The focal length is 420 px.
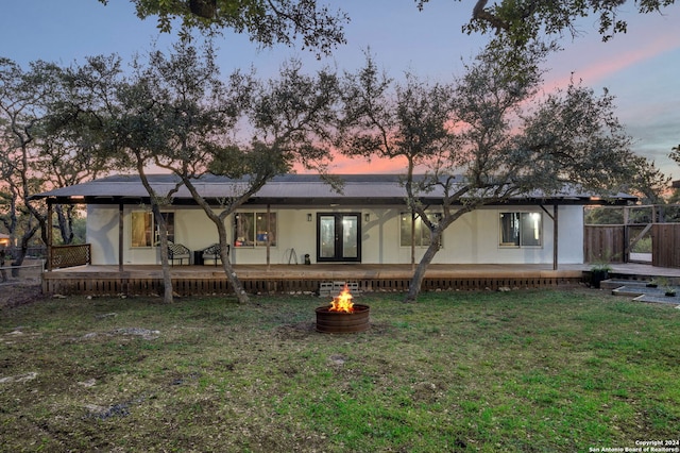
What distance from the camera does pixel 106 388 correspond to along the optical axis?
4.33 meters

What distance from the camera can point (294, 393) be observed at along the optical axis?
4141mm

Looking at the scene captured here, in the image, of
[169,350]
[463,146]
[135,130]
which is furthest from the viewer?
[463,146]

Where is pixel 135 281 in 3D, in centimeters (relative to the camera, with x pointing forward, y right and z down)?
(1102, -542, 145)

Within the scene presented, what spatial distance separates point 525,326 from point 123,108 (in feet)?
28.0

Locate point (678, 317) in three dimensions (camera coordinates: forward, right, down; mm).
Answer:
(7379, 6004, 1612)

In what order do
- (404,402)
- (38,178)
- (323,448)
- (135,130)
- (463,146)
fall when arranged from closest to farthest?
(323,448), (404,402), (135,130), (463,146), (38,178)

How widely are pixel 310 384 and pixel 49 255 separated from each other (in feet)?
32.9

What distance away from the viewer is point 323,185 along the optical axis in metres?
13.6

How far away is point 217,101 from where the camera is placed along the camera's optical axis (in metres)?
8.65

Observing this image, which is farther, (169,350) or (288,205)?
(288,205)

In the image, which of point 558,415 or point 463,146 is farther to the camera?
point 463,146

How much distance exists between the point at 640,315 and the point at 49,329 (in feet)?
34.9

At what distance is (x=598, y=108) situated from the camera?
27.8ft

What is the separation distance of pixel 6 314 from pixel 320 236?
8.06 metres

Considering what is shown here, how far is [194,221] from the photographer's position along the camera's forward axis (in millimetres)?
13039

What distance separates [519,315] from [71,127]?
9791 mm

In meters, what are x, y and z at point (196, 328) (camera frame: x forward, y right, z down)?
(7.24, -2.51, 1.77)

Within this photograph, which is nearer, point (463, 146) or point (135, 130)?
point (135, 130)

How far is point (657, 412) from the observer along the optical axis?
11.9 feet

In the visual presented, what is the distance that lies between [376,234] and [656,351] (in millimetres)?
8676

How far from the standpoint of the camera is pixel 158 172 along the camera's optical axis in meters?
17.3

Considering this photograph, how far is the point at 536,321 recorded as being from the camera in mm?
7543
